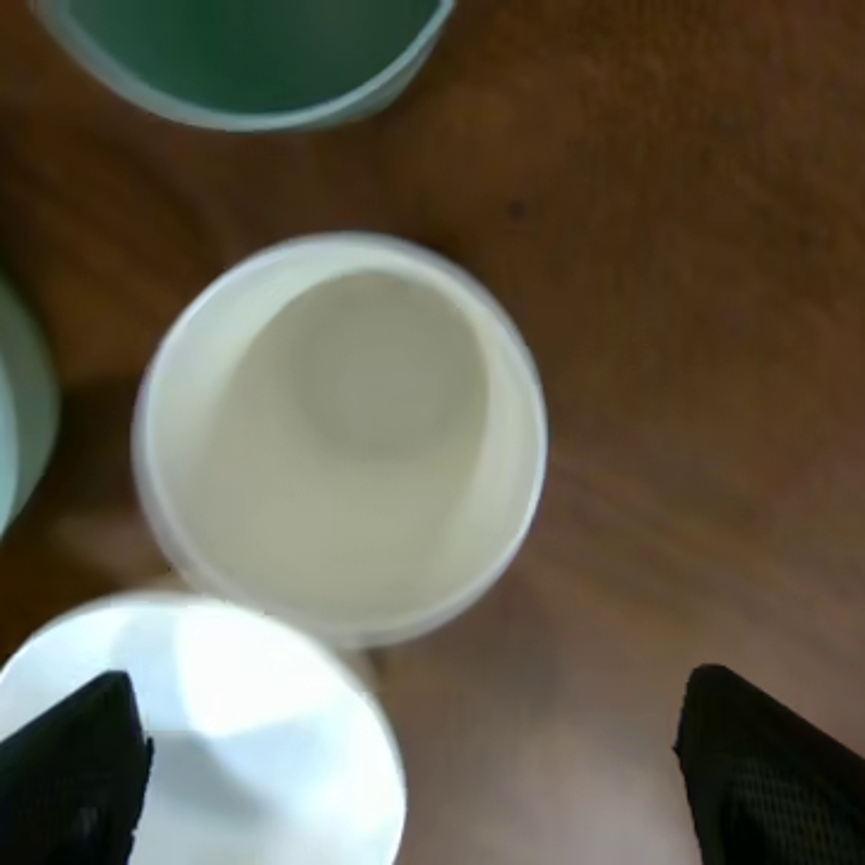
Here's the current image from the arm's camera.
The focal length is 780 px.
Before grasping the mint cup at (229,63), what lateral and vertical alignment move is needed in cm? 5 cm left; 7 cm up
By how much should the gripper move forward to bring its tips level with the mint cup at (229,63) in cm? Approx. 16 cm
